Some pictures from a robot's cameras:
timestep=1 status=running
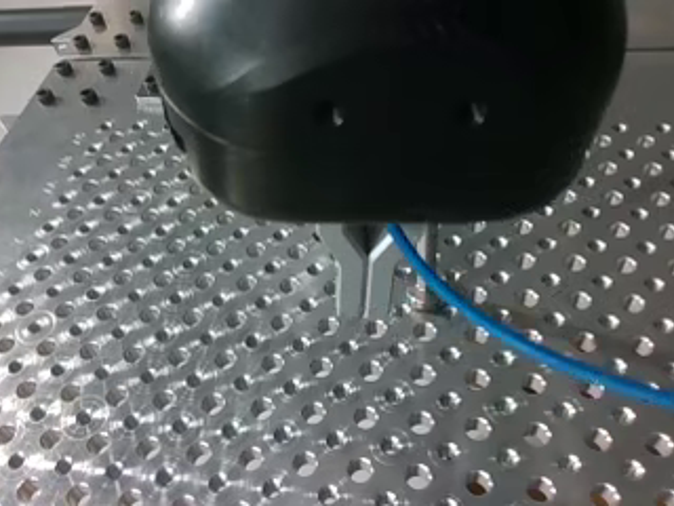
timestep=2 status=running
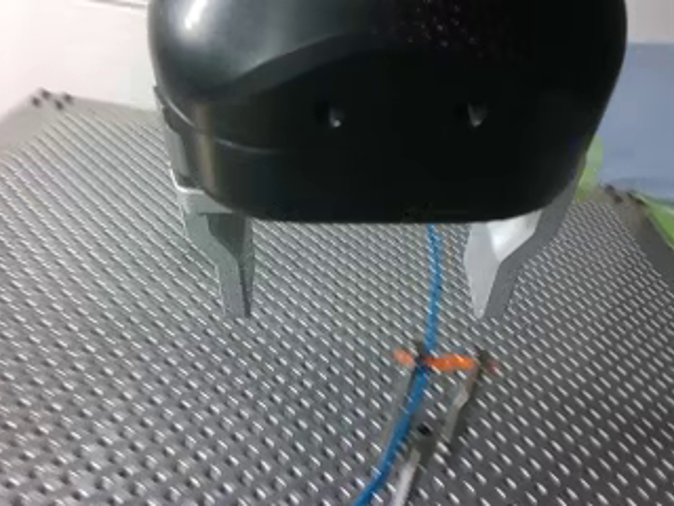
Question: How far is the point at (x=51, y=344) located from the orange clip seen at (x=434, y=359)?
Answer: Somewhere around 28.6 centimetres.

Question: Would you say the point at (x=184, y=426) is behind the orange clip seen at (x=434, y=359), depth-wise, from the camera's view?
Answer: No.

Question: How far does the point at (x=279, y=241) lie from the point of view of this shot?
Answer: Maybe 63.4 centimetres.

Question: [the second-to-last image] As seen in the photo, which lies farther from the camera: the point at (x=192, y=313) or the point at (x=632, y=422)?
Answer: I think the point at (x=192, y=313).

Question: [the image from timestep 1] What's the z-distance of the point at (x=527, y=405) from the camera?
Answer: Approximately 23.6 centimetres.

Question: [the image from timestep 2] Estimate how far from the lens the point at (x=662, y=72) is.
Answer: It's about 117.5 centimetres away.

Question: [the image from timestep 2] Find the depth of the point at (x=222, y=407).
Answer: Depth: 43.3 centimetres.

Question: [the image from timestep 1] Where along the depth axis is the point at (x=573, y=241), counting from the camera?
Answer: Its depth is about 28.4 centimetres.

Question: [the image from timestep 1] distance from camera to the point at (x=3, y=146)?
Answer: About 37.0 centimetres from the camera.

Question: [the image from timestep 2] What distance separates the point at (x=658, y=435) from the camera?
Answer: Depth: 48.2 centimetres.

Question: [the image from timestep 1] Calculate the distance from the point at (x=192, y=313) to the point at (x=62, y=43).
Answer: Roughly 29.1 centimetres in a straight line.

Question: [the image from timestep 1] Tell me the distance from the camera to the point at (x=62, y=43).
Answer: Depth: 46.5 centimetres.

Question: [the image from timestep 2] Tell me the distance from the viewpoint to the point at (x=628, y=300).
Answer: Looks like 64.7 centimetres.

